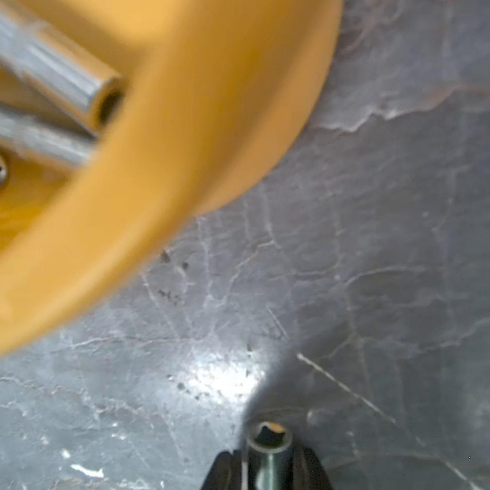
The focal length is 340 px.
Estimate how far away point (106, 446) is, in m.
0.117
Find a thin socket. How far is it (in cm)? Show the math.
Pixel: (27, 46)
Edge pixels: (6, 69), (41, 20)
Span in pixels = sqrt((41 - 6)**2 + (69 - 20)**2) = 60 px
Real span ~ 1.4 cm
Distance = focal length * real span / span in pixels = 340 * 1.4 / 60 = 7.9 cm
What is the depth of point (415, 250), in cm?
7.8
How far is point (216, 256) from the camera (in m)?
0.092
